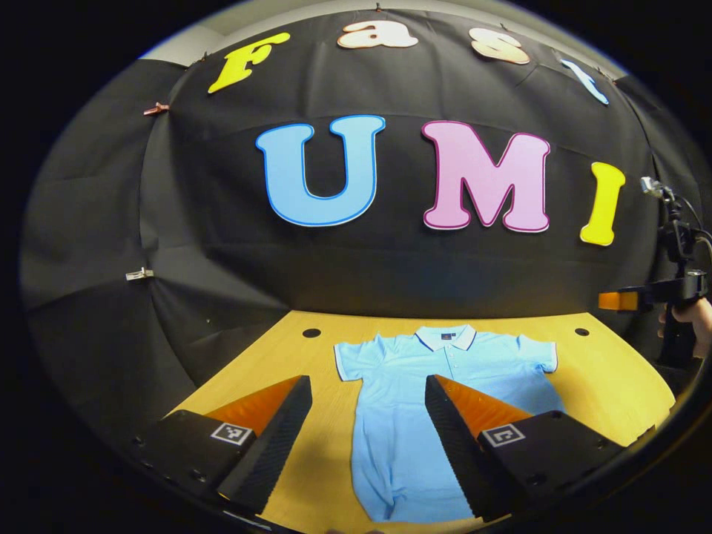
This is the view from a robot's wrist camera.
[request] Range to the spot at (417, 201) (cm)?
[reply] 52.0 centimetres.
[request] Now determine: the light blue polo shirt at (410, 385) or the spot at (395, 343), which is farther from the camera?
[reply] The spot at (395, 343).
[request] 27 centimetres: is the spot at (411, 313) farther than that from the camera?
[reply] Yes.
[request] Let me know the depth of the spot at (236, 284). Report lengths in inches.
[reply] 27.7 inches.
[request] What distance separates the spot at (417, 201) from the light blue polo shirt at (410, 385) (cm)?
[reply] 44.9 centimetres.
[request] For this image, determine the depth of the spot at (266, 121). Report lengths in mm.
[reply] 504 millimetres.
